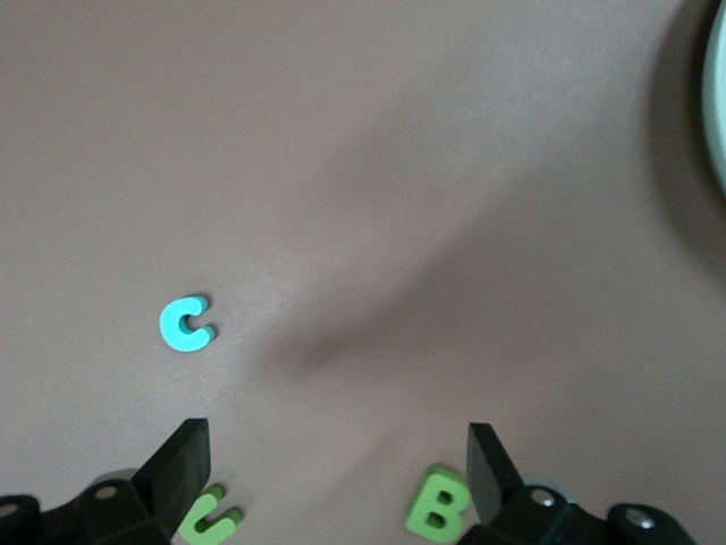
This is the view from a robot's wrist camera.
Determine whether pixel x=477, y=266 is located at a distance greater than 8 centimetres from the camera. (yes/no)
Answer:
yes
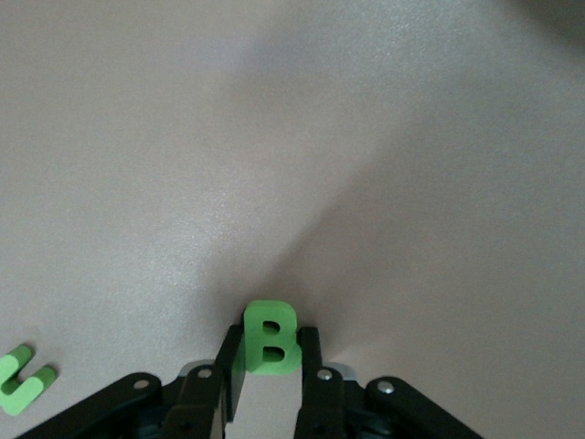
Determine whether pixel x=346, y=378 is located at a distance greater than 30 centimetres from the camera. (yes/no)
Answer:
no
